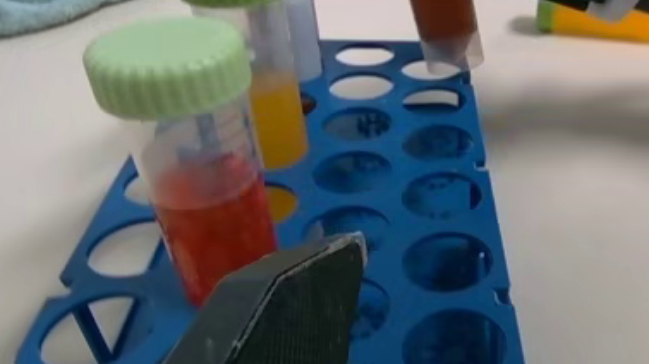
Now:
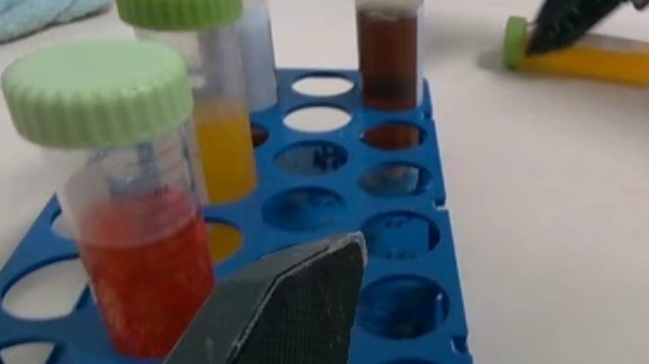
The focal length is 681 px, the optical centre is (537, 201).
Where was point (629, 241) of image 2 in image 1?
out of view
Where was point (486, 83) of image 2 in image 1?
[521, 47]
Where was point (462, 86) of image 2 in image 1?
[498, 51]
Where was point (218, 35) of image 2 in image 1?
[268, 10]
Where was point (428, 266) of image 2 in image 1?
[470, 224]
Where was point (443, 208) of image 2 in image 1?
[484, 169]
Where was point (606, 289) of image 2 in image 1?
[642, 245]
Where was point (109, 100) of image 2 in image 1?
[178, 74]
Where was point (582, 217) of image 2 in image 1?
[618, 176]
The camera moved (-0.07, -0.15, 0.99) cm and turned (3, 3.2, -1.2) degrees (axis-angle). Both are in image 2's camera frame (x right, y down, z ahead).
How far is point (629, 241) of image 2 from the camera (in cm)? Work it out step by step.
Same point in image 1: out of view, so can't triangulate
Depth by eye: about 30.7 cm
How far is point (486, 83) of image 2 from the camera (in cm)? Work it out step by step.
Same point in image 1: (521, 47)
Lens distortion: small
With the camera's turn undone = (521, 47) rotated by (-3, -3.2, 1.2) degrees = (486, 83)
Disparity in x = 486 - 486 = 0 px, too small to triangulate
Depth by eye: about 43.0 cm
